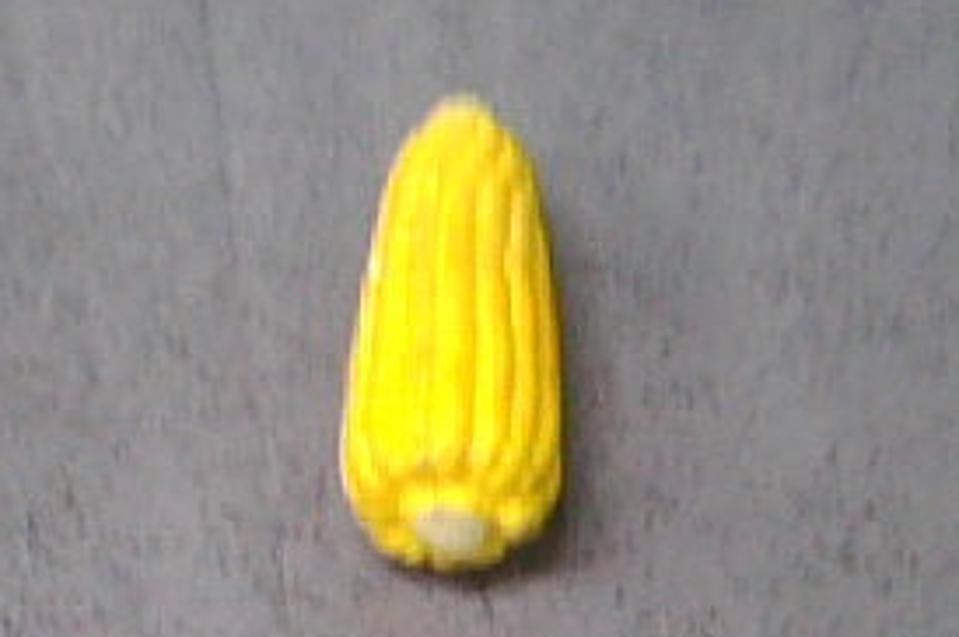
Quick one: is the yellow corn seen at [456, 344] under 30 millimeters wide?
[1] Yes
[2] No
2
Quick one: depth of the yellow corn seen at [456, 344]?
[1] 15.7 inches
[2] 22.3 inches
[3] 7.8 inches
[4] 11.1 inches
1
